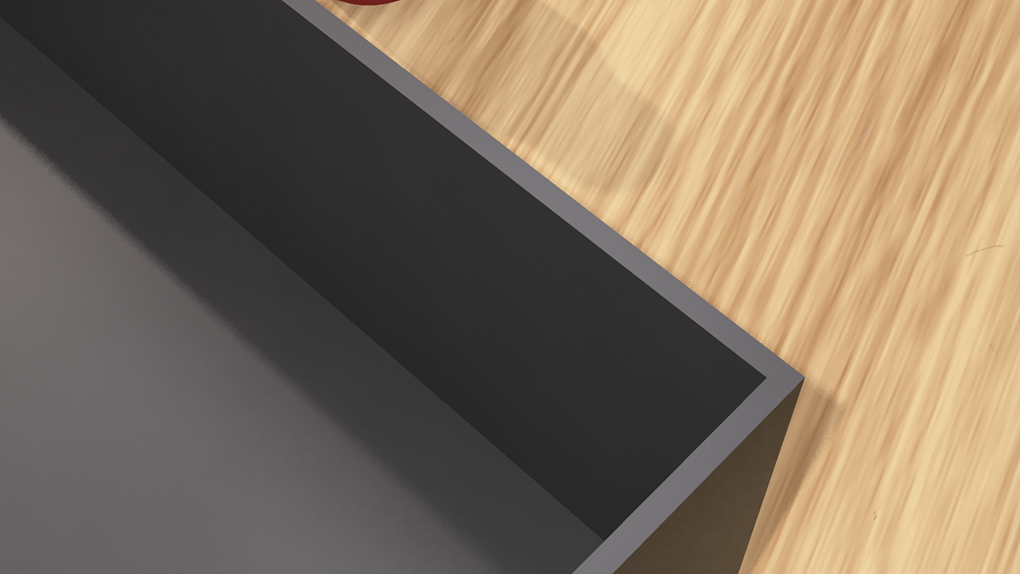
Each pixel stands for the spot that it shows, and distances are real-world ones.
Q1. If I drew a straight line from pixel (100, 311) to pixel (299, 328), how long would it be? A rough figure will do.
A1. 5 cm

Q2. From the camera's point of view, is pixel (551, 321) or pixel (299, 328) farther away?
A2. Pixel (299, 328)

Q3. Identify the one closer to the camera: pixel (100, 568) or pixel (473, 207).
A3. Pixel (473, 207)

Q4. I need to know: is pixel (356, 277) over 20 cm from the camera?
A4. Yes

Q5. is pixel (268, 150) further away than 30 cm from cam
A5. Yes

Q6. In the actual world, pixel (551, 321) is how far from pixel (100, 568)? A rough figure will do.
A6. 13 cm

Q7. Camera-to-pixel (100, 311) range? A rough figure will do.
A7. 41 cm

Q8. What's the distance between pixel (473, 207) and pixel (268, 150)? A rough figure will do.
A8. 8 cm

